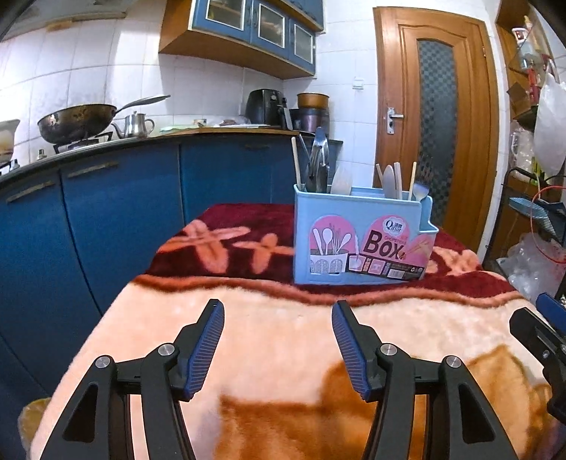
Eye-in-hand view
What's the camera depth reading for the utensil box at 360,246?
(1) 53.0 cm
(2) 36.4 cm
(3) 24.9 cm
3

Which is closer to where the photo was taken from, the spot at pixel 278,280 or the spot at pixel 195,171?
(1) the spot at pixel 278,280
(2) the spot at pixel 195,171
1

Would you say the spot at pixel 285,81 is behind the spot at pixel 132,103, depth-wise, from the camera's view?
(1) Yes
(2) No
1

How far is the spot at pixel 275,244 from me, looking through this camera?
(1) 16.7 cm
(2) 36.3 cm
2

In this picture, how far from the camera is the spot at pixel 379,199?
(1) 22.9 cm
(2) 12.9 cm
1

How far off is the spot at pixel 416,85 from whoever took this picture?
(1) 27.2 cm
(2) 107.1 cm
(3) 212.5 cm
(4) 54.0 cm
2

